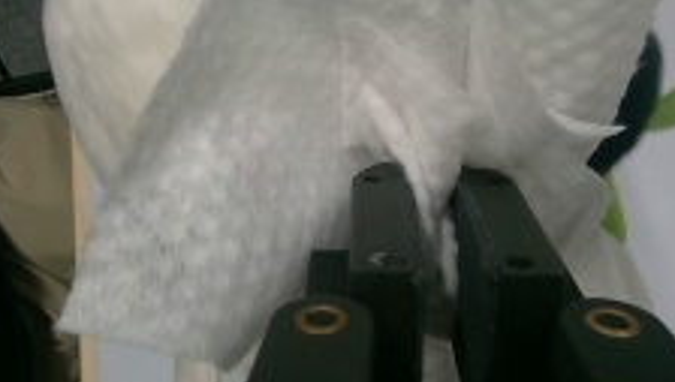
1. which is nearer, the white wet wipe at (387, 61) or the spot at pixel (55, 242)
the white wet wipe at (387, 61)
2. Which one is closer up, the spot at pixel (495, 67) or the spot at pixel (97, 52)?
the spot at pixel (495, 67)
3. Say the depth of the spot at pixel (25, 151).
0.385 m
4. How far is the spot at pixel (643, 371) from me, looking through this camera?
0.060 m
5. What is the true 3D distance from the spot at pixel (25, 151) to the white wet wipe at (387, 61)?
0.338 m
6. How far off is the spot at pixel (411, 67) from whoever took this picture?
0.102 m
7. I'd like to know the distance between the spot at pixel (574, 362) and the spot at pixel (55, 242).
0.363 m
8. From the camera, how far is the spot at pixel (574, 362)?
0.064 m
